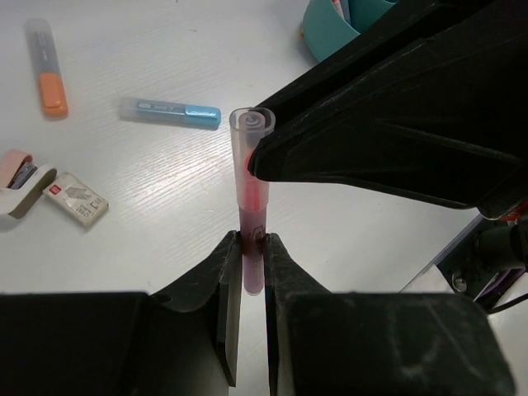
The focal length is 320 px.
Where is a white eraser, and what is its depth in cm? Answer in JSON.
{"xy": [76, 200], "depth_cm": 32.0}
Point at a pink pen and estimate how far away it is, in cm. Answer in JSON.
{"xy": [250, 194], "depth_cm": 11.8}
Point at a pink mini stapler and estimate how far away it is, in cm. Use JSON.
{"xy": [18, 172], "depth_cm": 30.6}
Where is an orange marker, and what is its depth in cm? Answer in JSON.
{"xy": [52, 82], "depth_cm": 34.0}
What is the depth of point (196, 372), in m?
0.062
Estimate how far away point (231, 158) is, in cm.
40.5
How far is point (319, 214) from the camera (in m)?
0.428
